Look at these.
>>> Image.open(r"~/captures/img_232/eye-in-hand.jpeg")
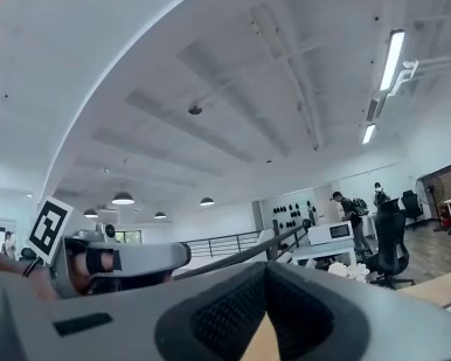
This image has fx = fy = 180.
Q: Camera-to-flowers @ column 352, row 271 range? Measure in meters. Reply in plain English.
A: The depth of the flowers @ column 352, row 271 is 0.38 metres.
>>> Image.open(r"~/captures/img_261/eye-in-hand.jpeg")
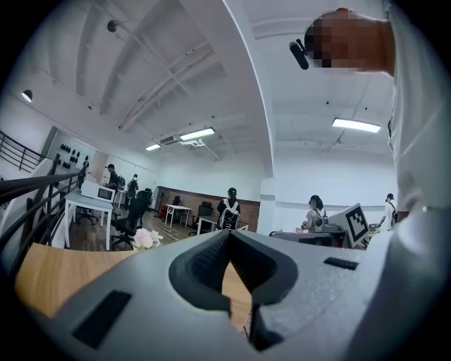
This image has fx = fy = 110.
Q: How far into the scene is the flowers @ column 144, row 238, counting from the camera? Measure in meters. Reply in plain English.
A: The distance from the camera to the flowers @ column 144, row 238 is 0.33 metres.
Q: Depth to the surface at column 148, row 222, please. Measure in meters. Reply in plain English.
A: The depth of the surface at column 148, row 222 is 3.06 metres.
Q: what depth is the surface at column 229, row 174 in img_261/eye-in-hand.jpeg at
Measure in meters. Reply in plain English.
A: The surface at column 229, row 174 in img_261/eye-in-hand.jpeg has a depth from the camera of 3.66 metres.
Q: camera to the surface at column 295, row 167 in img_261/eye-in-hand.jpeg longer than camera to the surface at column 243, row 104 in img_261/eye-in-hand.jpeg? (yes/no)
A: yes
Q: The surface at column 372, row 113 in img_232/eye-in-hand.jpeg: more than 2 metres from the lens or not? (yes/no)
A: yes
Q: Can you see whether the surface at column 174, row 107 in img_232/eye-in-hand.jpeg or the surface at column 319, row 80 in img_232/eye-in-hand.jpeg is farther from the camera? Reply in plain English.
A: Given the surface at column 174, row 107 in img_232/eye-in-hand.jpeg and the surface at column 319, row 80 in img_232/eye-in-hand.jpeg, the farther one from the lens is the surface at column 174, row 107 in img_232/eye-in-hand.jpeg.
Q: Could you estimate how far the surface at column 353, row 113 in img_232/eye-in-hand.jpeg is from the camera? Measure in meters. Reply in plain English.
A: The surface at column 353, row 113 in img_232/eye-in-hand.jpeg lies at roughly 3.55 metres from the camera.
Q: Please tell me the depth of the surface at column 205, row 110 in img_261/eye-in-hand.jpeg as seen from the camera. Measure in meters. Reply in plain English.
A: The z-distance from the camera to the surface at column 205, row 110 in img_261/eye-in-hand.jpeg is 2.46 metres.
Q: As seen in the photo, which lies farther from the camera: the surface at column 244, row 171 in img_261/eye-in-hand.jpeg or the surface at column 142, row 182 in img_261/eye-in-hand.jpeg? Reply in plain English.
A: Given the surface at column 244, row 171 in img_261/eye-in-hand.jpeg and the surface at column 142, row 182 in img_261/eye-in-hand.jpeg, the farther one from the lens is the surface at column 142, row 182 in img_261/eye-in-hand.jpeg.
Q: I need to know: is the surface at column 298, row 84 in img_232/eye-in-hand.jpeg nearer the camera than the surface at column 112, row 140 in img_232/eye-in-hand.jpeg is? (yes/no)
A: yes
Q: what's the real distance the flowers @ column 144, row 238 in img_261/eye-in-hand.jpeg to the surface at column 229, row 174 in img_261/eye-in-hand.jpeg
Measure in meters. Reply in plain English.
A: The actual distance between the flowers @ column 144, row 238 in img_261/eye-in-hand.jpeg and the surface at column 229, row 174 in img_261/eye-in-hand.jpeg is close to 3.38 metres.
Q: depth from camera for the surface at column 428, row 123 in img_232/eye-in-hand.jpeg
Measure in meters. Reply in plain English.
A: Along the camera's viewing axis, the surface at column 428, row 123 in img_232/eye-in-hand.jpeg is 2.17 metres out.
